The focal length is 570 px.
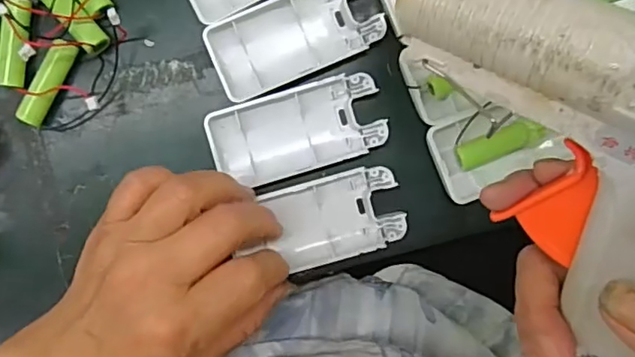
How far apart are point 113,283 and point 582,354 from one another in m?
0.205

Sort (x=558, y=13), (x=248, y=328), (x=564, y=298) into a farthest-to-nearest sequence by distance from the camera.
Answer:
(x=248, y=328) → (x=564, y=298) → (x=558, y=13)

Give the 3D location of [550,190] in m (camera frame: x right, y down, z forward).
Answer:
(0.096, 0.004, 0.238)

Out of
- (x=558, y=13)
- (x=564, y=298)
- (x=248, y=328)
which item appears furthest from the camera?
(x=248, y=328)

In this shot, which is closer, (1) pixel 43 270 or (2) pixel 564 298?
(2) pixel 564 298

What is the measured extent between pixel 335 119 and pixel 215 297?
0.394ft

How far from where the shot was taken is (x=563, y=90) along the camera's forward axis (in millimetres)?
204

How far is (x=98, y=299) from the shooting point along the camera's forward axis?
0.264 m

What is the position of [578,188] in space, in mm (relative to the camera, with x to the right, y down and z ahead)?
(104, 3, 231)

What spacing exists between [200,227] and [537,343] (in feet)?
0.507

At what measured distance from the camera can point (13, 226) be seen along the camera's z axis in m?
0.323

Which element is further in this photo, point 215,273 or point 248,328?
point 248,328

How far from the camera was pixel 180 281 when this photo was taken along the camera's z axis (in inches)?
10.04

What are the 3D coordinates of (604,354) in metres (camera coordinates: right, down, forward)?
(0.117, 0.071, 0.244)

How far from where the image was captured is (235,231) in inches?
10.58

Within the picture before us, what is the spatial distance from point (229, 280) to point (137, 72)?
13.5 cm

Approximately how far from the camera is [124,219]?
0.875 feet

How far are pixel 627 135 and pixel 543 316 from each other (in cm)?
8.6

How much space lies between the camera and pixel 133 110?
32.0 cm

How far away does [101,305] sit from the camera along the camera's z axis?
263mm

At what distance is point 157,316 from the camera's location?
0.252m

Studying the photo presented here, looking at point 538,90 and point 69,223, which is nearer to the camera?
point 538,90

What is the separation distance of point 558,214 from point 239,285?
0.463ft
